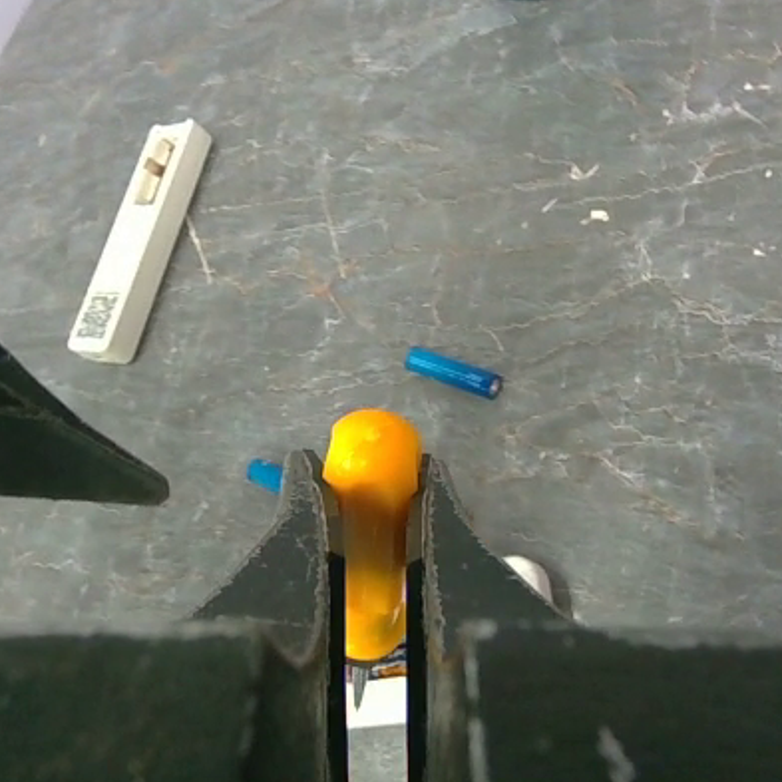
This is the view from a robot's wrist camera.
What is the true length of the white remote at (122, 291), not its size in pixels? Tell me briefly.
around 15 centimetres

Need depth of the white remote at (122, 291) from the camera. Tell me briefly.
About 42 centimetres.

